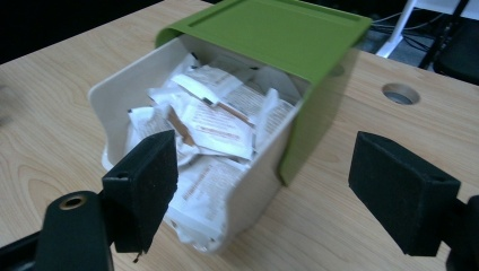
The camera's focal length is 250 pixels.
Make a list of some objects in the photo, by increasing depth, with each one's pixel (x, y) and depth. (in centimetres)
1. white paper packet: [197, 209], 16.5 cm
2. white paper packet: [145, 122], 17.4 cm
3. white paper packet: [275, 110], 17.8 cm
4. white plastic bin: [111, 99], 19.6 cm
5. white paper packet: [215, 129], 19.7 cm
6. green plastic lid: [305, 41], 19.9 cm
7. white paper packet: [246, 99], 20.8 cm
8. white paper packet: [208, 82], 21.1 cm
9. white paper packet: [190, 61], 23.6 cm
10. black chair: [459, 59], 71.0 cm

